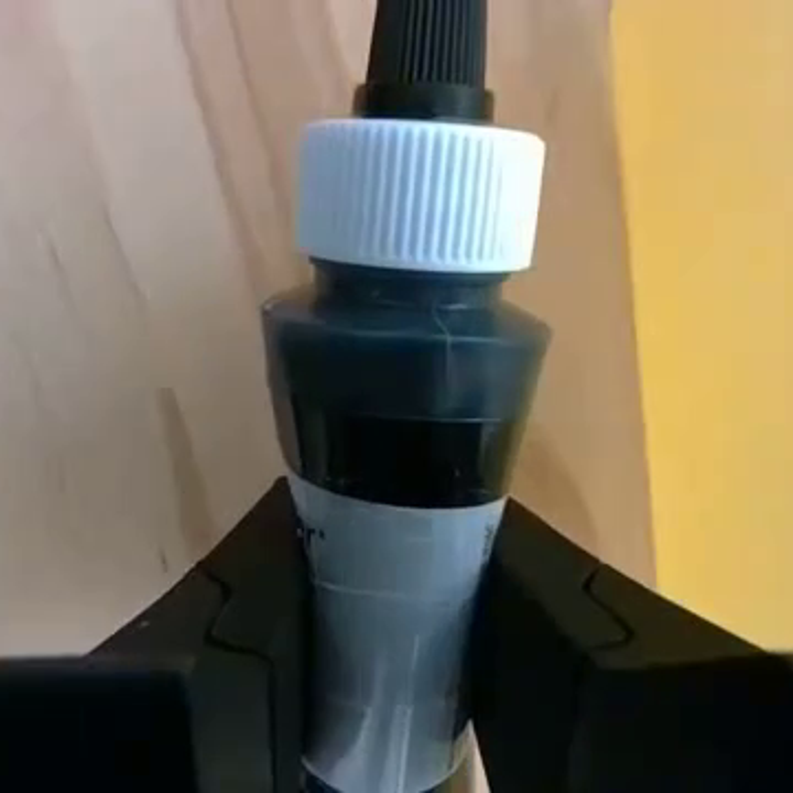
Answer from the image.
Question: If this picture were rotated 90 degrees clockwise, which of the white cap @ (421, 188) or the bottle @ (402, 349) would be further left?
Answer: The bottle.

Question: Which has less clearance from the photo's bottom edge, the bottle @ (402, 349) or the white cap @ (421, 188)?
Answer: The bottle.

